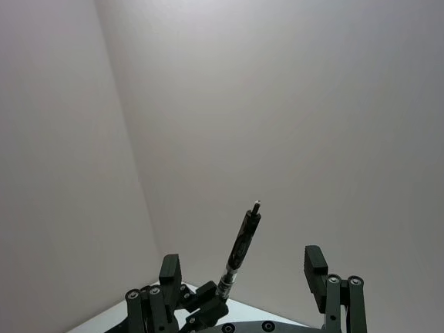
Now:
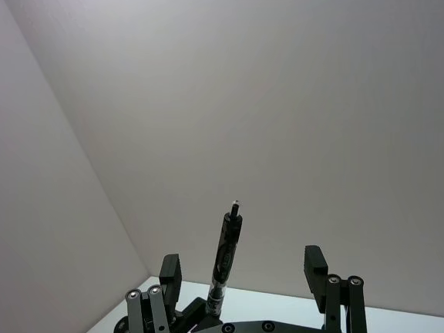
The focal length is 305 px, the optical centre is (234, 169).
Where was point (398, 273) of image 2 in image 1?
[407, 319]
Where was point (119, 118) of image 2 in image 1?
[170, 123]
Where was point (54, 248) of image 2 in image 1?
[88, 228]
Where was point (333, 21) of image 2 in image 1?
[377, 68]
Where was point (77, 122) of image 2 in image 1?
[132, 120]
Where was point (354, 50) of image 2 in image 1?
[392, 96]
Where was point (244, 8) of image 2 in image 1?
[299, 45]
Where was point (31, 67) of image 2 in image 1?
[105, 67]
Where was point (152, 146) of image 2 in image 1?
[193, 153]
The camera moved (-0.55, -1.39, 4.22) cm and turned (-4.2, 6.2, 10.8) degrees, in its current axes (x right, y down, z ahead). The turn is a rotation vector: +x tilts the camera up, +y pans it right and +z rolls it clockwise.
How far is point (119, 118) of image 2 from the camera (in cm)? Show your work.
In image 1: (170, 123)
Lens distortion: small
Without the rotation = (170, 123) rotated by (4.2, -6.2, -10.8) degrees = (124, 115)
Shift in x = 124 - 119 = 5 px, too small to triangulate
Depth ~ 71.5 cm
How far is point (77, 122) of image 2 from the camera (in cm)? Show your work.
In image 1: (132, 120)
Lens distortion: small
Without the rotation = (132, 120) rotated by (4.2, -6.2, -10.8) degrees = (82, 119)
Shift in x = 82 - 77 = 5 px, too small to triangulate
Depth ~ 83.3 cm
